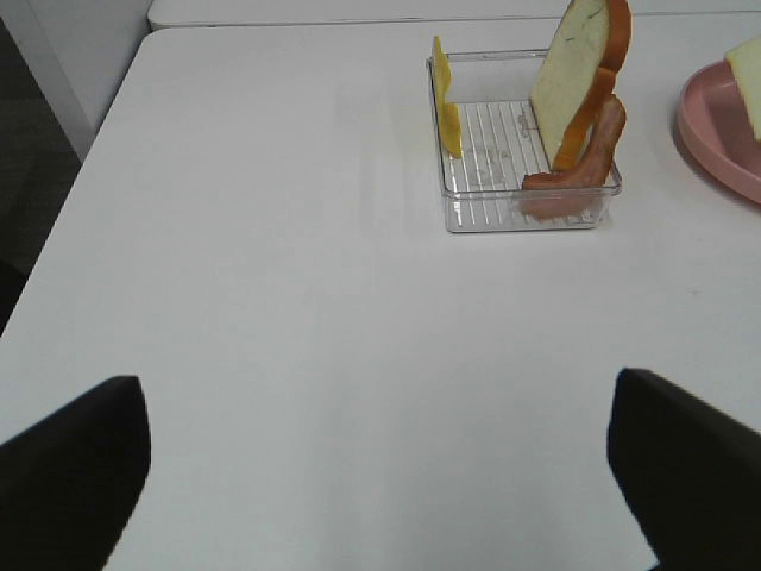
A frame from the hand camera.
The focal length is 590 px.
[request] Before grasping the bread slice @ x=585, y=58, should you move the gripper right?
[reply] Yes.
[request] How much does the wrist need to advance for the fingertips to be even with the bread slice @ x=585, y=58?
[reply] ~38.6 cm.
